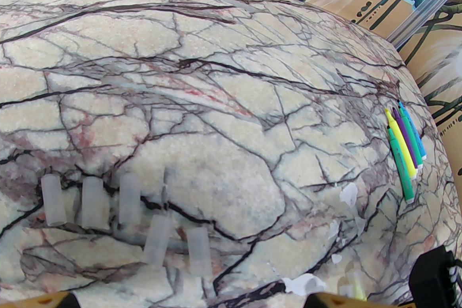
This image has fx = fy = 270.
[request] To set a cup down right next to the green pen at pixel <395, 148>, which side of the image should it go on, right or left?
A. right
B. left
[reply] A
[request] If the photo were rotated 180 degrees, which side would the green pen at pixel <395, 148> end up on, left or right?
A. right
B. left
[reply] B
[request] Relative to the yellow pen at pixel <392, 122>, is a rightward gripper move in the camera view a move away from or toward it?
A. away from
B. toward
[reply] B
